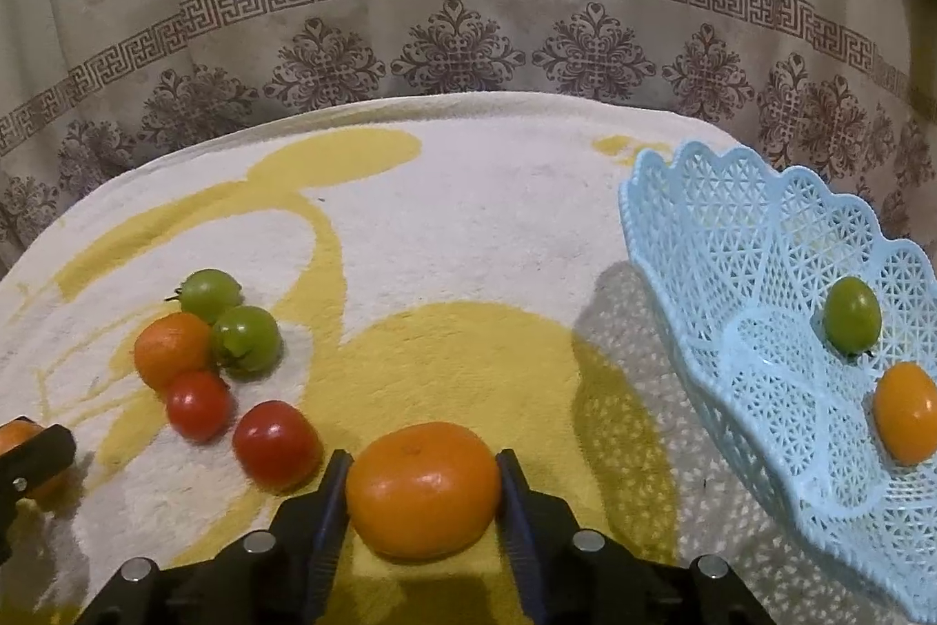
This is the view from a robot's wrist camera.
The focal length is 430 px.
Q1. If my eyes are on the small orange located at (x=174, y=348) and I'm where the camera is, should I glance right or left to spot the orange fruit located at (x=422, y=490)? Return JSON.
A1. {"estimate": "right"}

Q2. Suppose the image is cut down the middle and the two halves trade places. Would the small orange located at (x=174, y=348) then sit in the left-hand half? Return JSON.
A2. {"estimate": "no"}

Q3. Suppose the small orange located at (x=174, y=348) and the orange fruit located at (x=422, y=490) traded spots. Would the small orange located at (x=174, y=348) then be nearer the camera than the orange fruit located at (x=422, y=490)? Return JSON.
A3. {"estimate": "yes"}

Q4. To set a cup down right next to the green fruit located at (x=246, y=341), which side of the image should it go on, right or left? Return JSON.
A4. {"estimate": "left"}

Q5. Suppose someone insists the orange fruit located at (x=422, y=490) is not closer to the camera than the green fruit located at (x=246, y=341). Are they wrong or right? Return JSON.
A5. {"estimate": "wrong"}

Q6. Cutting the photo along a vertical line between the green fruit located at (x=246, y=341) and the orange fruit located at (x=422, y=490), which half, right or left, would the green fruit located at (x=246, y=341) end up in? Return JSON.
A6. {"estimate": "left"}

